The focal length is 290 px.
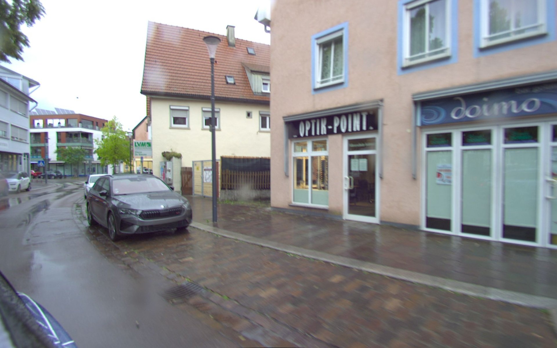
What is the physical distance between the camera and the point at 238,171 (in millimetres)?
13182

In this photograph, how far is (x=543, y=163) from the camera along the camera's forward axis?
5.10 meters

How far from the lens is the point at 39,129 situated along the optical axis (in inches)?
2367

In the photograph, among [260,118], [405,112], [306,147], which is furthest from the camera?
[260,118]

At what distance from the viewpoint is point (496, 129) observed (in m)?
5.60

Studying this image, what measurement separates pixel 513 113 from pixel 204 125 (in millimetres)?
15323

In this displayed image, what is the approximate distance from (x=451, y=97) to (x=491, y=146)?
1207 mm

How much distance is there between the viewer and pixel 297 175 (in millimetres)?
9336

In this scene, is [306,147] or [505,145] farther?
[306,147]

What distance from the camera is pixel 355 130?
25.0 feet

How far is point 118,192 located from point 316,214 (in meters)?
5.28

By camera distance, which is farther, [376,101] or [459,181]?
[376,101]

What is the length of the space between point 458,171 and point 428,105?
1.52 meters

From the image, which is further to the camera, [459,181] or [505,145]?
[459,181]

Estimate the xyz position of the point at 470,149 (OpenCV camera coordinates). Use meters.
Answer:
(3.97, -0.46, 5.84)

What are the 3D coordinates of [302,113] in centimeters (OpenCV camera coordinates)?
(82, -171, 852)

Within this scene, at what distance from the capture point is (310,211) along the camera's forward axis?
8.68m

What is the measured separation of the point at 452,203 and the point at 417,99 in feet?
7.58

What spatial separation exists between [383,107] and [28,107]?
38631mm

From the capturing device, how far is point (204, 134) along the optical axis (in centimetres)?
1779

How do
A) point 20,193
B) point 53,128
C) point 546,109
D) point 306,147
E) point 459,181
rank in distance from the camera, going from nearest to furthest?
point 546,109, point 459,181, point 306,147, point 20,193, point 53,128

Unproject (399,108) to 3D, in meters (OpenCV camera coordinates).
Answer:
(2.92, -1.46, 6.76)

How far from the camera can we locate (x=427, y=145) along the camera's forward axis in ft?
21.3
